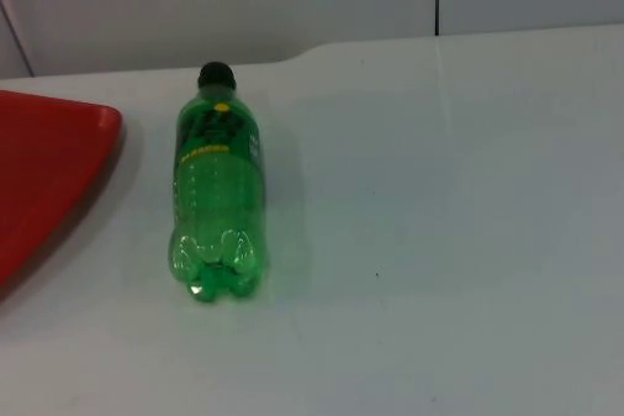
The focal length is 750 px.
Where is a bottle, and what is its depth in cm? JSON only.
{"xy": [217, 251], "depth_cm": 48.8}
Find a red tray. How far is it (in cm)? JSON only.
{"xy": [56, 141], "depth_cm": 63.5}
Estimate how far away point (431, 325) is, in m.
0.496
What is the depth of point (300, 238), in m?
0.555
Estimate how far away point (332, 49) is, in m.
0.721
